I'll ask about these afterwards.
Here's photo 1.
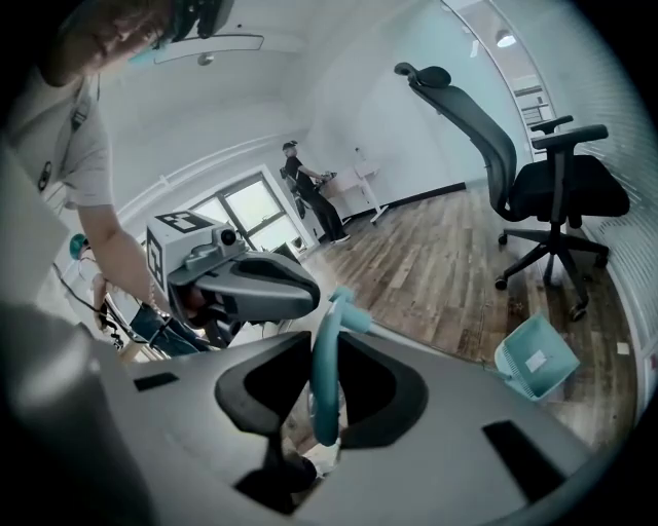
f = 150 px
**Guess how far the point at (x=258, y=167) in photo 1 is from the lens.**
7.8 feet

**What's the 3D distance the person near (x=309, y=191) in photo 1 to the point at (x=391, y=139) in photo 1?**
4.6 feet

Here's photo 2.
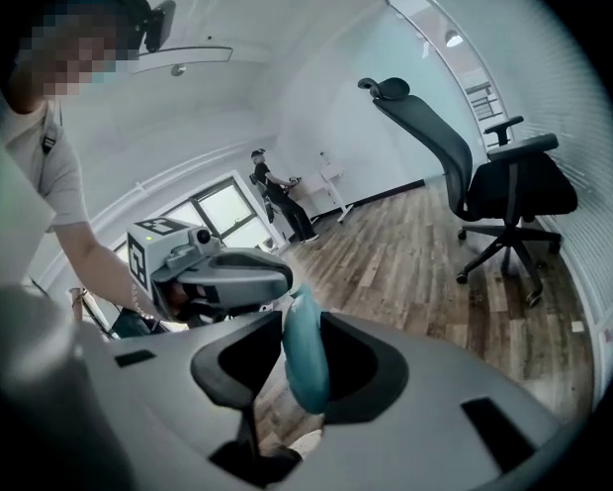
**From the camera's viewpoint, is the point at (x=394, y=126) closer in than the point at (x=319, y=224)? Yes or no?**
yes

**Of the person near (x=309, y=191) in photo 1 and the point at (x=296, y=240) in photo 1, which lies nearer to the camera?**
the person near (x=309, y=191) in photo 1

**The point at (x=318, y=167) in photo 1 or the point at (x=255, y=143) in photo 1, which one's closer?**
the point at (x=255, y=143) in photo 1

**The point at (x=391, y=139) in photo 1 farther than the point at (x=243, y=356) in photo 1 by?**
5.7 feet

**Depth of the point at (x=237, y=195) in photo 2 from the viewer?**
9.2 feet

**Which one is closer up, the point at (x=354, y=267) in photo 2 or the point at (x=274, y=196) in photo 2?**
the point at (x=354, y=267) in photo 2

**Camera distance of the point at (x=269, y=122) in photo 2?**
8.1 feet

